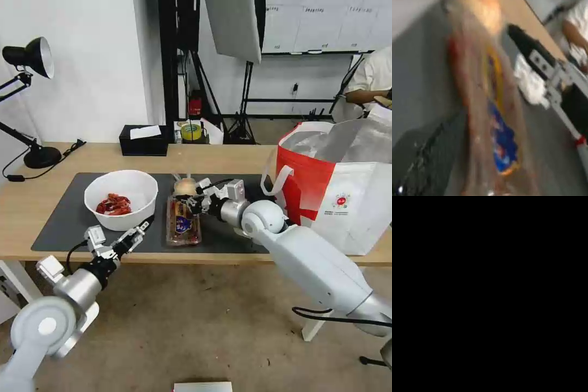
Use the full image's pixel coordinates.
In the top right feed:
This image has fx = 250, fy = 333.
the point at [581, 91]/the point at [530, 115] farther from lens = point at [530, 115]
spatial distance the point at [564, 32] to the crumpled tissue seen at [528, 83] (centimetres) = 174.1
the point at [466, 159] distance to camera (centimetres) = 25.7
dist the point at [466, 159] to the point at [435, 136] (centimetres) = 15.7
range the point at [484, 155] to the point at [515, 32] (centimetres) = 11.0
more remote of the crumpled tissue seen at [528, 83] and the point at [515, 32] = crumpled tissue seen at [528, 83]
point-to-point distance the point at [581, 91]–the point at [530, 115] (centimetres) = 19.4
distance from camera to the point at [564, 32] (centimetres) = 203.1
